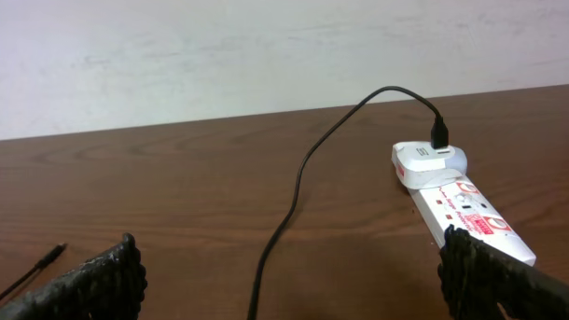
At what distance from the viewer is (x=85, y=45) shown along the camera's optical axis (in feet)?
1.821

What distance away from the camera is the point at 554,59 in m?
0.551

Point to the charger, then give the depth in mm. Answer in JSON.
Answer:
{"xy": [298, 191], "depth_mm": 385}

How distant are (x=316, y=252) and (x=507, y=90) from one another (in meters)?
0.536

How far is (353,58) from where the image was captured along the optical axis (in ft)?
1.826

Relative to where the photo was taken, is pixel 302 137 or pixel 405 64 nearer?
pixel 302 137

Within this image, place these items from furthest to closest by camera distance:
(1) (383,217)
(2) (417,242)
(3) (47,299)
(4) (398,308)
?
(1) (383,217), (2) (417,242), (4) (398,308), (3) (47,299)

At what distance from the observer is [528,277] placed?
64mm

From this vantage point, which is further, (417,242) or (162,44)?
(162,44)

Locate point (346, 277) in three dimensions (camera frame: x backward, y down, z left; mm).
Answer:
(-275, 107, -56)

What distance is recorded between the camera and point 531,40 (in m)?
0.536

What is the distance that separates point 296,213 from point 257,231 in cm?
5.0

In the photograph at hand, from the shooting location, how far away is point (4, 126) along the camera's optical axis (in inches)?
25.62

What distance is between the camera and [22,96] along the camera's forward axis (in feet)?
2.011

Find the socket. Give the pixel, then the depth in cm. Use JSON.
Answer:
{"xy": [461, 203], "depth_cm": 29.6}

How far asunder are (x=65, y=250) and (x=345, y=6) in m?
0.540

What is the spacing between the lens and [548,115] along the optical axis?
471mm

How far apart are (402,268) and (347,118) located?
0.291 m

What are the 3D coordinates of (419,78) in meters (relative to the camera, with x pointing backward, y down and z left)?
(-0.575, -0.156, -0.259)
